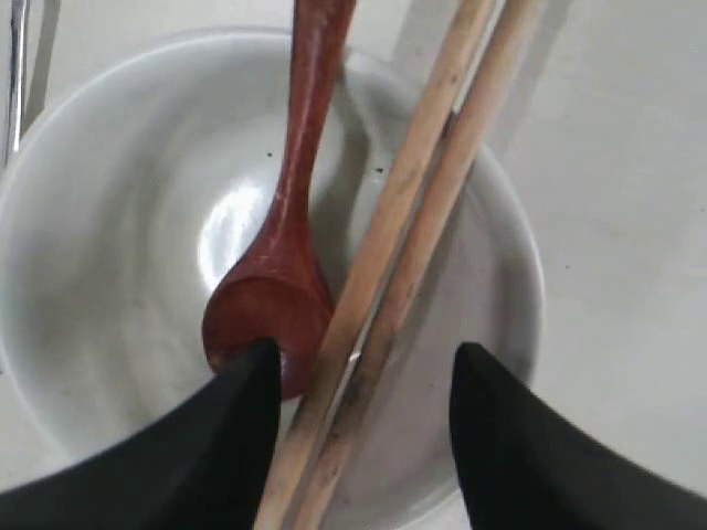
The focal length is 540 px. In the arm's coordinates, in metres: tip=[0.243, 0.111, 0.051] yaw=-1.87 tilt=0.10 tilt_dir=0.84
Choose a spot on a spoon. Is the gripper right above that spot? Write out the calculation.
Spoon: at (276, 299)
Spot straight below the gripper: (363, 362)
Gap right in the picture ≈ -0.025 m
Gap up in the picture ≈ 0.007 m
Picture right, in the arm's axes = (cos(yaw), sin(yaw)) = (cos(-1.87), sin(-1.87)) = (-0.295, -0.956)
Picture up, in the arm's axes = (-sin(yaw), cos(yaw)) = (0.956, -0.295)
Move = gap right × picture right + gap up × picture up = -0.025 × (-0.295, -0.956) + 0.007 × (0.956, -0.295) = (0.014, 0.022) m
Target = tip + move = (0.243, 0.111) + (0.014, 0.022) = (0.257, 0.133) m
Distance to move = √(0.014² + 0.022²) = 0.026 m
Lined up (within 0.02 m)? 0.026 ≥ 0.02, so no
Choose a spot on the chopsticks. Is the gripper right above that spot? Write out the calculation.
Chopsticks: at (425, 210)
Spot straight below the gripper: (363, 362)
Gap right in the picture ≈ 0.013 m
Gap up in the picture ≈ 0.039 m
Picture right, in the arm's axes = (cos(yaw), sin(yaw)) = (cos(-1.87), sin(-1.87)) = (-0.295, -0.956)
Picture up, in the arm's axes = (-sin(yaw), cos(yaw)) = (0.956, -0.295)
Move = gap right × picture right + gap up × picture up = 0.013 × (-0.295, -0.956) + 0.039 × (0.956, -0.295) = (0.033, -0.024) m
Target = tip + move = (0.243, 0.111) + (0.033, -0.024) = (0.276, 0.087) m
Distance to move = √(0.033² + (-0.024)²) = 0.041 m
Lined up (within 0.02 m)? 0.041 ≥ 0.02, so no
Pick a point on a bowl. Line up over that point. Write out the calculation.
Bowl: at (99, 221)
Spot straight below the gripper: (363, 362)
Gap right in the picture ≈ -0.072 m
Gap up in the picture ≈ 0.028 m
Picture right, in the arm's axes = (cos(yaw), sin(yaw)) = (cos(-1.87), sin(-1.87)) = (-0.295, -0.956)
Picture up, in the arm's axes = (-sin(yaw), cos(yaw)) = (0.956, -0.295)
Move = gap right × picture right + gap up × picture up = -0.072 × (-0.295, -0.956) + 0.028 × (0.956, -0.295) = (0.048, 0.061) m
Target = tip + move = (0.243, 0.111) + (0.048, 0.061) = (0.291, 0.172) m
Distance to move = √(0.048² + 0.061²) = 0.078 m
Lined up before the move (within 0.02 m)? 0.078 ≥ 0.02, so no
